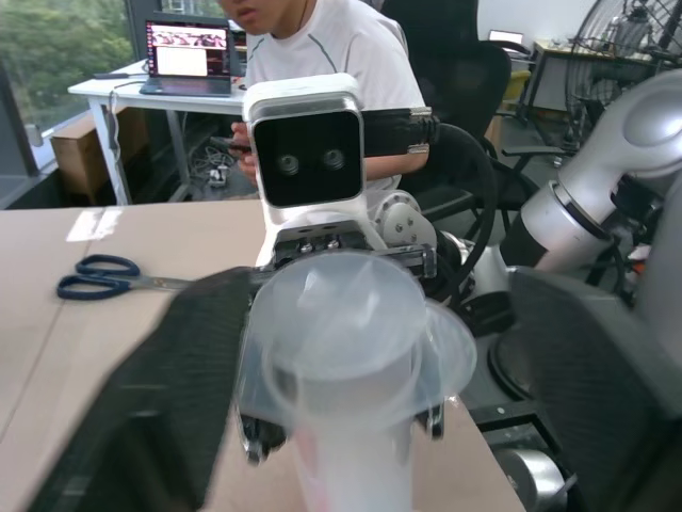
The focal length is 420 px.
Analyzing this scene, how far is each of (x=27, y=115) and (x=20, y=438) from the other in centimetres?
122.9

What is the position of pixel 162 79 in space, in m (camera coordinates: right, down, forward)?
(-0.576, -0.581, 1.359)

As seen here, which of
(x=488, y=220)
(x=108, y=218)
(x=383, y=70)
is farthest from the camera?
(x=383, y=70)

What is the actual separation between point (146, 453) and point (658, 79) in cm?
35.7

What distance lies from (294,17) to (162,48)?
0.694 metres

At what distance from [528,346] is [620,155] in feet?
0.870

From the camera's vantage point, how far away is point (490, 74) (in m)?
0.994

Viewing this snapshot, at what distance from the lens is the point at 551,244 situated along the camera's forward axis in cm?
32.8

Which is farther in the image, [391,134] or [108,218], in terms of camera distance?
[108,218]

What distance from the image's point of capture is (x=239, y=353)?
8.9 cm

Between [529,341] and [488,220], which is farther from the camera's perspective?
[488,220]

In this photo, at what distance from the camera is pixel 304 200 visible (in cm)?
16.9

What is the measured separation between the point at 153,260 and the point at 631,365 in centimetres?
51.9

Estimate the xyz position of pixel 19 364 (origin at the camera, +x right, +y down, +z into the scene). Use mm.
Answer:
(-282, 95, 367)

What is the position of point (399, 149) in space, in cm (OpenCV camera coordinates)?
(2.5, -4.5, 17.6)

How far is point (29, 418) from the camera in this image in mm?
326

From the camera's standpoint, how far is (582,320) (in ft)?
0.241

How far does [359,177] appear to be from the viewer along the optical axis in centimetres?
16.6

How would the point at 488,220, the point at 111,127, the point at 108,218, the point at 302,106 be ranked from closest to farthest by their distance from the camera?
the point at 302,106
the point at 488,220
the point at 108,218
the point at 111,127

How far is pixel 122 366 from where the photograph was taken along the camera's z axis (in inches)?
2.57

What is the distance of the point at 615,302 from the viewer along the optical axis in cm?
7.5

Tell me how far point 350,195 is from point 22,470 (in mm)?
313

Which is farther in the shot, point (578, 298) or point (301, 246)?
point (301, 246)
